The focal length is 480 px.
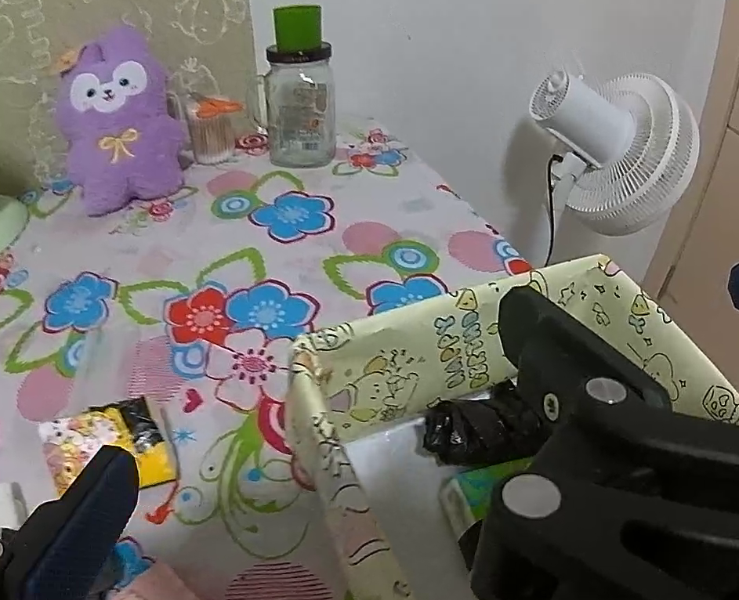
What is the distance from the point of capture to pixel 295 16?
0.438 metres

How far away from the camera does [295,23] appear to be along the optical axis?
0.443 m

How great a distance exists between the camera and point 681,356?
8.54 inches

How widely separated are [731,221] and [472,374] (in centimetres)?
108.3

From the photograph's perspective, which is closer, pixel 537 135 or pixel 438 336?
pixel 438 336

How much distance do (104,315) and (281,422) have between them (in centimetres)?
18.6

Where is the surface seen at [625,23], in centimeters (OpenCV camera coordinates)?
(51.1, -54.1, 73.3)

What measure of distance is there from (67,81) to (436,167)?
587 mm

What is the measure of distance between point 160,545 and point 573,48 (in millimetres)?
927

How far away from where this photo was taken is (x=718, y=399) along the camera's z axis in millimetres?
195

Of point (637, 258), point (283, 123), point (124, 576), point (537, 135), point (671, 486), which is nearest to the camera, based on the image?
point (671, 486)

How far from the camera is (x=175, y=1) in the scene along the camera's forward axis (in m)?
0.479

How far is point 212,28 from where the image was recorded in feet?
1.714

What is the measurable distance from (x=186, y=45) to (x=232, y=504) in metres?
0.544

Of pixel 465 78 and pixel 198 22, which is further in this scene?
pixel 465 78

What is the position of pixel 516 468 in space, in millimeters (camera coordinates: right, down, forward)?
(78, 88, 234)

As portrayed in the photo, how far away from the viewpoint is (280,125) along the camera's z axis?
0.508 metres

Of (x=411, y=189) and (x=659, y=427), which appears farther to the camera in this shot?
(x=411, y=189)

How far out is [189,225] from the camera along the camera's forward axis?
453 millimetres

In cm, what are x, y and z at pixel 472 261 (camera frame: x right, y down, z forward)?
(9.2, -3.4, 42.1)

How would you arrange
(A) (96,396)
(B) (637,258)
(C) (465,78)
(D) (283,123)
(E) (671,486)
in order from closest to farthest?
1. (E) (671,486)
2. (A) (96,396)
3. (D) (283,123)
4. (C) (465,78)
5. (B) (637,258)

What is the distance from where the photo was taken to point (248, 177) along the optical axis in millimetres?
527

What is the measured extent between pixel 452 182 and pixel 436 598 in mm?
732
